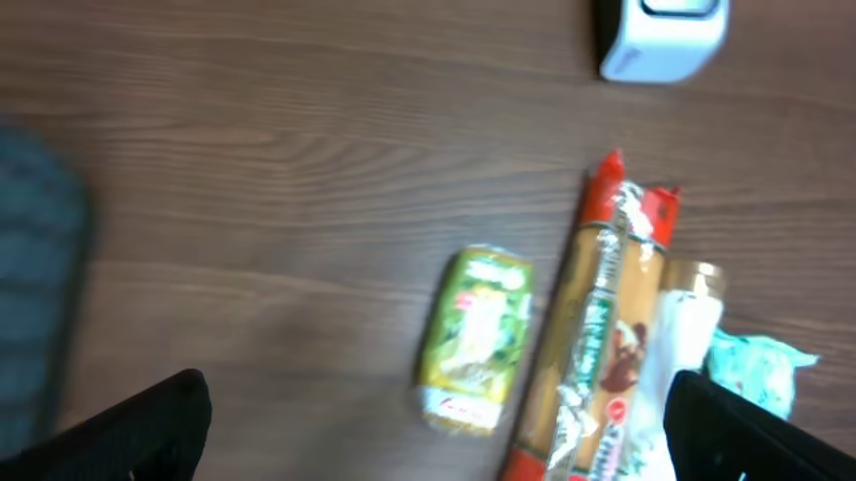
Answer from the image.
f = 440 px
[INFO] the green printed package at x=479, y=322 from gripper fingertips (inches): 9.3
[INFO] tool-frame up/down offset to the packet at x=569, y=436 (inches; positive means up): -7.4
[INFO] the packet at x=569, y=436 offset from gripper (L/R) (inches; use signs: + is left): -3.9
